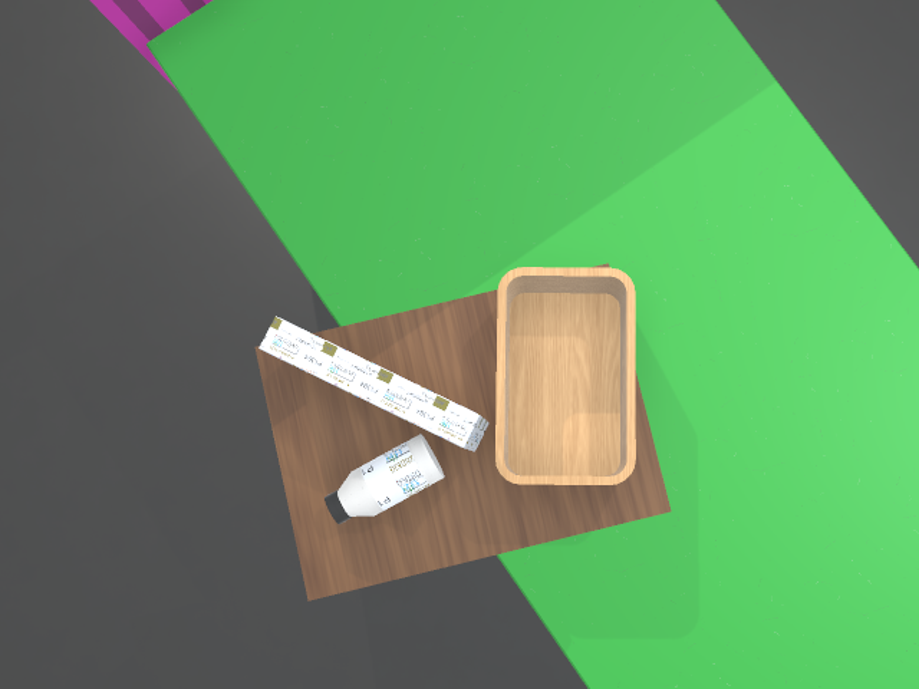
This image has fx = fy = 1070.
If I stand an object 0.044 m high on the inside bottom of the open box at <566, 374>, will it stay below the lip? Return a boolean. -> true
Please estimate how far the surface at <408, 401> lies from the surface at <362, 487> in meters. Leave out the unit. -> 0.132
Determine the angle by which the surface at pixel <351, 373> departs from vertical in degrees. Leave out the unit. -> 90
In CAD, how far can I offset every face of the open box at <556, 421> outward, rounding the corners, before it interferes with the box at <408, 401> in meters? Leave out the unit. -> 0.012
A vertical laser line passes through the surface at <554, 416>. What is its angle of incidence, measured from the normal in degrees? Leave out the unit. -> 0
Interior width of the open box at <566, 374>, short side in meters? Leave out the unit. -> 0.110
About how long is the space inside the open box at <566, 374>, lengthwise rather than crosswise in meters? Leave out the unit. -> 0.181
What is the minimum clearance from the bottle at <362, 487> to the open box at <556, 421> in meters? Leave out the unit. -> 0.055
